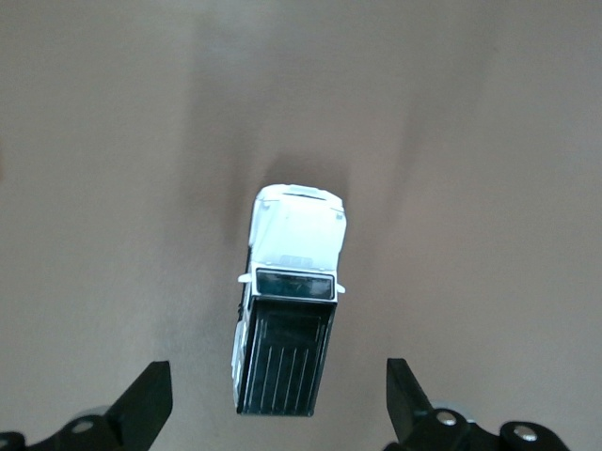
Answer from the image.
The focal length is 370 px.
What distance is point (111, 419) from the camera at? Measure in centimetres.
11.2 cm.
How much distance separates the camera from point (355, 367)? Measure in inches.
10.1 in.
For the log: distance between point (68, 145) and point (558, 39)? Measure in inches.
11.0 in.
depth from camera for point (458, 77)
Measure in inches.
8.2 in.
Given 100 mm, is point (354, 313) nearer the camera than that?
No.
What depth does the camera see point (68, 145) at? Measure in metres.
0.190 m.
